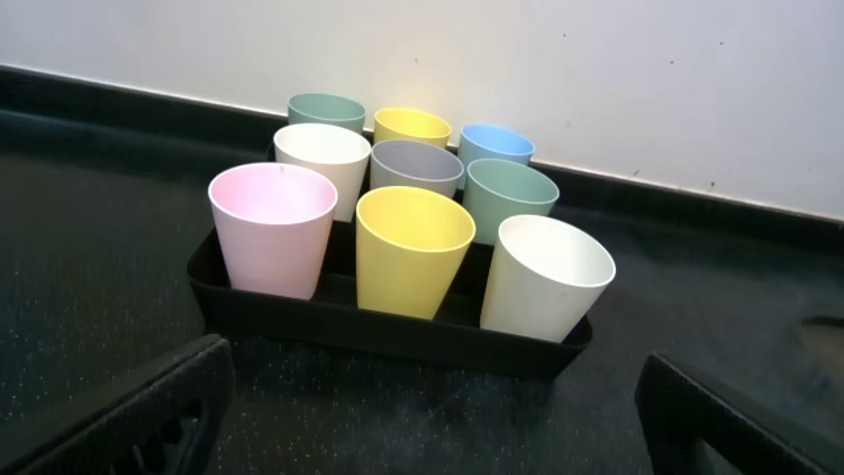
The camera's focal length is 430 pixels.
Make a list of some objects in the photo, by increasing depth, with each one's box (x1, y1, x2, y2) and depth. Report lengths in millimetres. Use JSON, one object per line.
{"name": "white cup", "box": [480, 215, 616, 343], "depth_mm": 247}
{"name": "black tray", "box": [187, 222, 592, 380], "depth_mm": 265}
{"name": "pink cup", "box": [208, 162, 338, 300], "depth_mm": 302}
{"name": "yellow cup", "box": [356, 186, 475, 319], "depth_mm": 319}
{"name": "white cup", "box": [273, 123, 372, 222], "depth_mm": 364}
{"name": "gray cup", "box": [371, 140, 464, 198], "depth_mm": 377}
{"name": "green cup", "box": [463, 158, 559, 244], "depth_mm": 388}
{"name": "green cup", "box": [287, 94, 367, 133], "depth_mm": 439}
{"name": "yellow cup", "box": [373, 108, 452, 148], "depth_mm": 449}
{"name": "blue cup", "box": [458, 124, 535, 169], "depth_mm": 456}

